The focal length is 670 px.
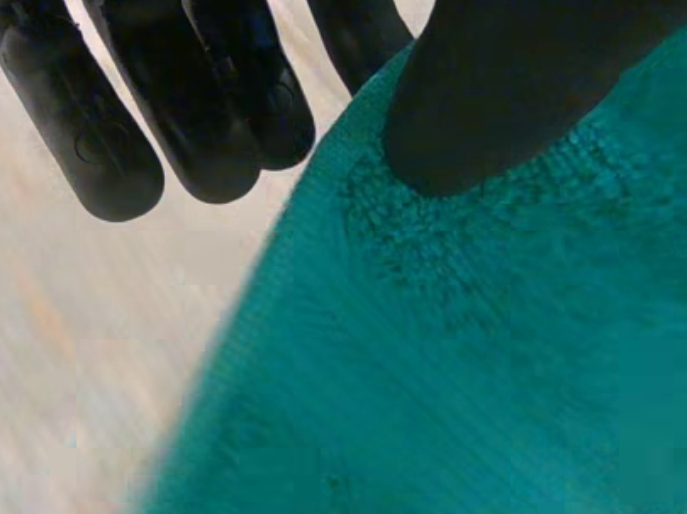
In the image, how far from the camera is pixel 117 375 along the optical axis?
56.4 cm

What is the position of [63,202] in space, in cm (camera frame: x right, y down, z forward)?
(-26.8, -5.2, 61.7)

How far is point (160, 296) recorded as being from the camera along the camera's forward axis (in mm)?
585

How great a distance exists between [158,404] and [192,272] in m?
0.115

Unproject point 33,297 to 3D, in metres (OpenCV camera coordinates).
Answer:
(-0.284, 0.037, 0.592)

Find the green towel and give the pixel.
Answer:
(514, 375)

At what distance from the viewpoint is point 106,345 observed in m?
0.576

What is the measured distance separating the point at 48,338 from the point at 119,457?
0.415ft

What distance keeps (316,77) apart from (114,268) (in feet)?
0.889

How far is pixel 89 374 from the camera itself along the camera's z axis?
0.565m

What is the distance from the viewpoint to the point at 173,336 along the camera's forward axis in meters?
0.570

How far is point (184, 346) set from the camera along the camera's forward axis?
0.567m

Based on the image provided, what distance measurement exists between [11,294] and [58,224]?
76mm

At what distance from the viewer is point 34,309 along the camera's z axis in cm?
58.9

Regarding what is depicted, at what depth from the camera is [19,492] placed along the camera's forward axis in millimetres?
546
